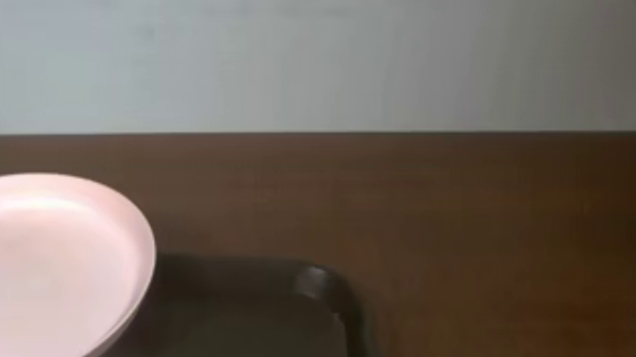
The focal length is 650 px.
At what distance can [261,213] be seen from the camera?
1.613ft

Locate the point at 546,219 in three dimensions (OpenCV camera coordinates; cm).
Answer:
(16.5, 3.1, 51.0)

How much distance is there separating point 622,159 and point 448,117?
150 millimetres

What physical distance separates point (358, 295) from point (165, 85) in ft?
0.987

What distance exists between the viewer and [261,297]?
39.9cm

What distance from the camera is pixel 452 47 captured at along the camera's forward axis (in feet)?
2.005

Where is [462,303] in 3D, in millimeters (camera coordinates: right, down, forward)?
(85, 76, 409)

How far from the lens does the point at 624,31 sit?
622 millimetres

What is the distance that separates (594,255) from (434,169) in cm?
15.0

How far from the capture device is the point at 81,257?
15.83 inches

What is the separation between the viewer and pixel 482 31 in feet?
1.993

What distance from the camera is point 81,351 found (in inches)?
13.33

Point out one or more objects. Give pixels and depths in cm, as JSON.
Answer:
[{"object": "tray", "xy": [239, 319], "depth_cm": 38.0}]

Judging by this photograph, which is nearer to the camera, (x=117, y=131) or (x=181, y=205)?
(x=181, y=205)

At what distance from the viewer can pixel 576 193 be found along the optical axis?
54.9 cm

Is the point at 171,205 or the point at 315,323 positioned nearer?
the point at 315,323

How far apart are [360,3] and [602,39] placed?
0.716 feet

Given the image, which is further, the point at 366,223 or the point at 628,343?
the point at 366,223
